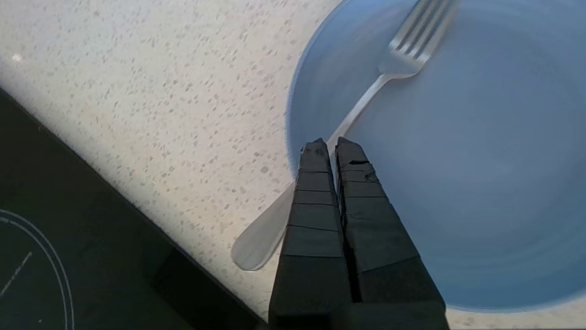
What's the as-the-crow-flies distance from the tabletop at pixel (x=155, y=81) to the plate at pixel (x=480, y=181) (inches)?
It comes to 8.9 inches.
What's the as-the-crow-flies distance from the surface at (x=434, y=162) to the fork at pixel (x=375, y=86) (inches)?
It comes to 2.2 inches.
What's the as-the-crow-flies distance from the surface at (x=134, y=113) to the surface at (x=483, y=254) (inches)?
It comes to 9.6 inches.
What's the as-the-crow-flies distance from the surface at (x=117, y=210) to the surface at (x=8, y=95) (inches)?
It comes to 5.5 inches.
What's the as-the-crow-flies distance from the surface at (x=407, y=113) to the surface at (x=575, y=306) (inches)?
It comes to 5.1 inches.
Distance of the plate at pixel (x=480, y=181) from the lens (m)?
About 0.178 metres from the camera.
